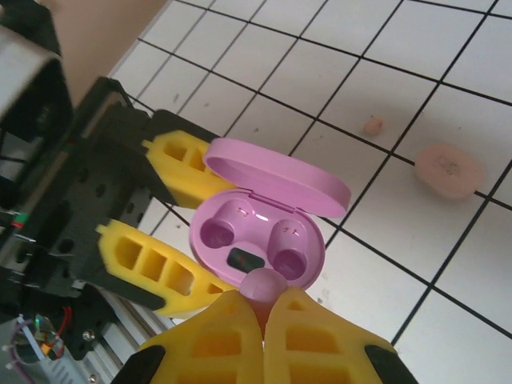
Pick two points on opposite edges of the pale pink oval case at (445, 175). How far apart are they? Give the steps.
Real size ~ 4.4 cm
Edge pixels: (435, 191), (461, 151)
Apparent size = sqrt((461 - 435)**2 + (191 - 151)**2) = 48 px
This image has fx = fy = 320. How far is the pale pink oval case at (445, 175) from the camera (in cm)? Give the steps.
Distance from the camera = focal length * real size / apparent size = 320 * 4.4 / 48 = 29.3 cm
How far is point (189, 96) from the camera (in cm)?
48.6
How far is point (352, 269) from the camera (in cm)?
31.8
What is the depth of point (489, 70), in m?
0.336
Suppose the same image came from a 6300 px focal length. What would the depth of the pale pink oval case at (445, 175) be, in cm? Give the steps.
Distance from the camera = focal length * real size / apparent size = 6300 * 4.4 / 48 = 577.5 cm
